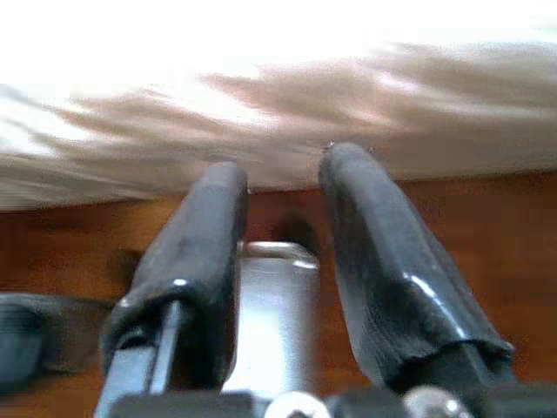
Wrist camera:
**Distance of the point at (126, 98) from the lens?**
27.1 cm

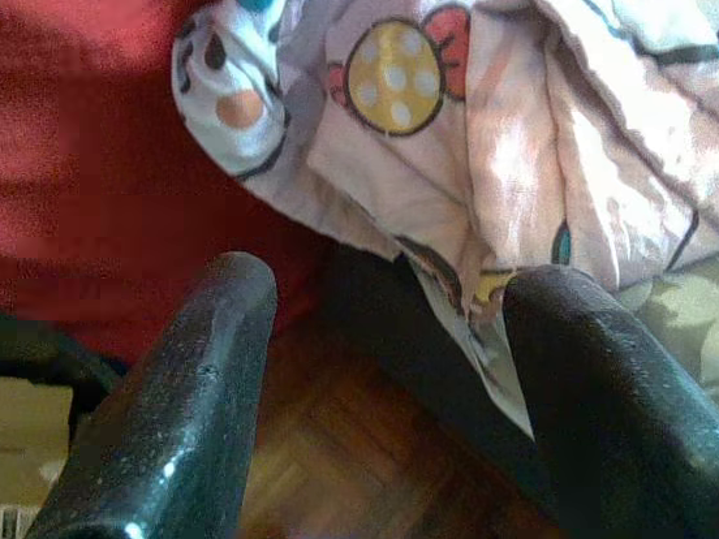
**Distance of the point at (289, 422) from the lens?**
64.1 cm

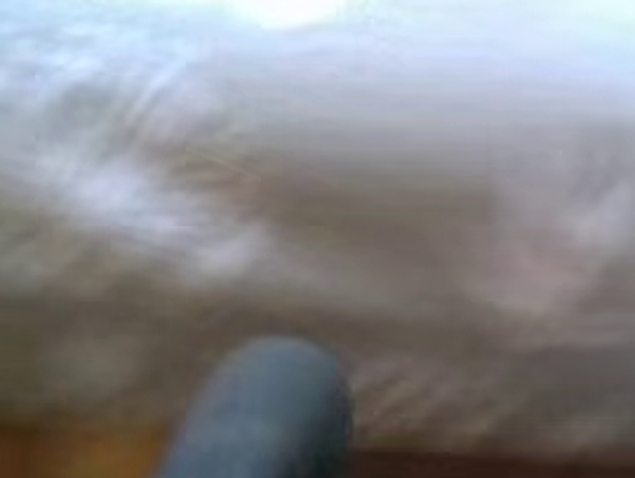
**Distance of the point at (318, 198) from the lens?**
25.9 cm

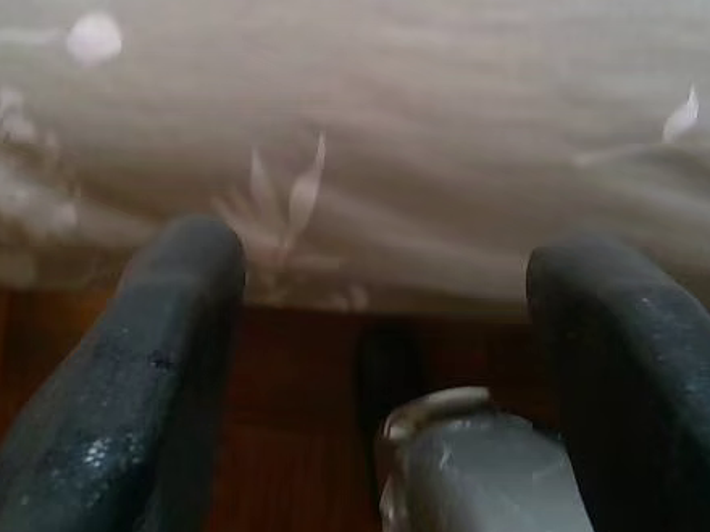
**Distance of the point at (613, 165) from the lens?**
23.2 cm

